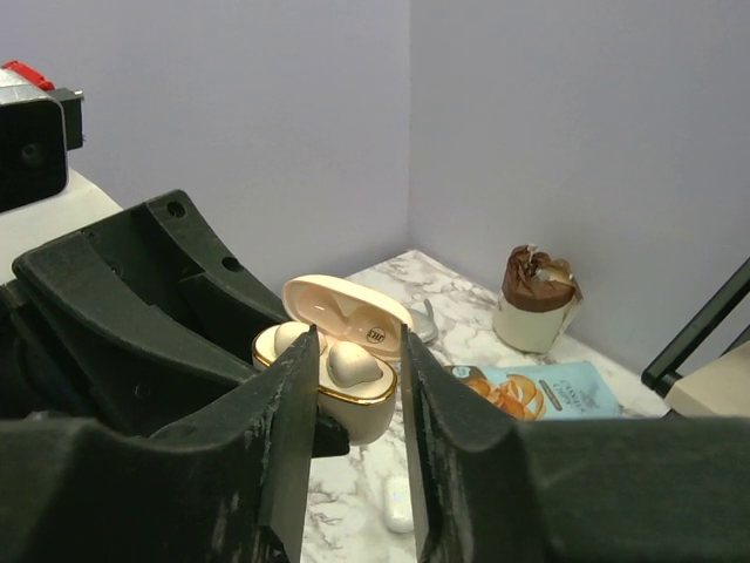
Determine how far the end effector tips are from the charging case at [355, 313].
0.015 m
